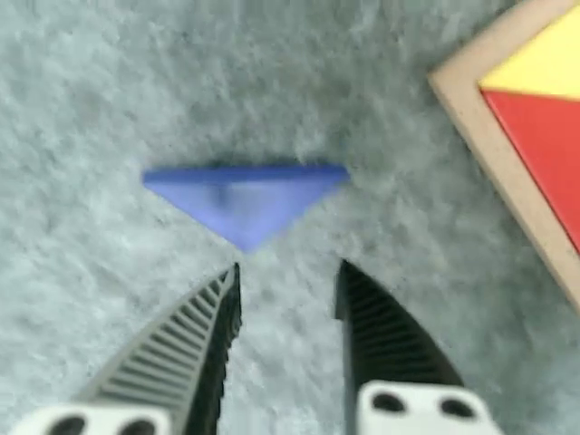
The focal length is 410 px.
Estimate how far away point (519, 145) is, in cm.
14.1
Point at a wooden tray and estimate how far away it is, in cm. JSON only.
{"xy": [500, 159], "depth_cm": 14.6}
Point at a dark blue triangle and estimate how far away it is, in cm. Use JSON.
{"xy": [246, 200], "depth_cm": 14.8}
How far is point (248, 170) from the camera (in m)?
0.148
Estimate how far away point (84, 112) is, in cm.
15.1
